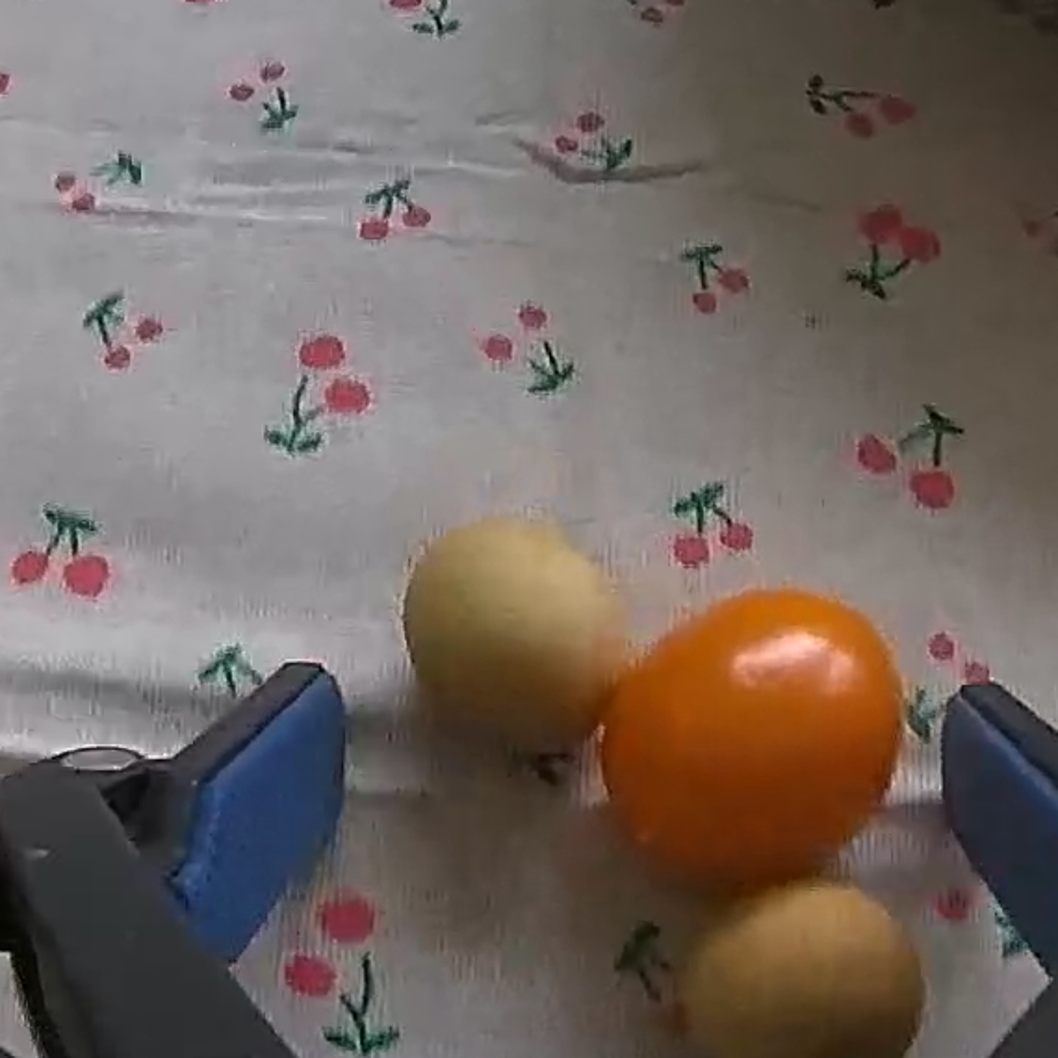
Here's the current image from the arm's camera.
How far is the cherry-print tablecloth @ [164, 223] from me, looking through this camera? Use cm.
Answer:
20 cm, roughly.
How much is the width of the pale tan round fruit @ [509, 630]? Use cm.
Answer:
I'd say 3 cm.
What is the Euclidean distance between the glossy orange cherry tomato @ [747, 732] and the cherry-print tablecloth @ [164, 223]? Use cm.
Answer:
Best guess: 12 cm.
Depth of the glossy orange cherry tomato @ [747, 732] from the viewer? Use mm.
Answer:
The glossy orange cherry tomato @ [747, 732] sits about 139 mm away.
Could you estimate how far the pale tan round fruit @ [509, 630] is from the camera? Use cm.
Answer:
Maybe 15 cm.
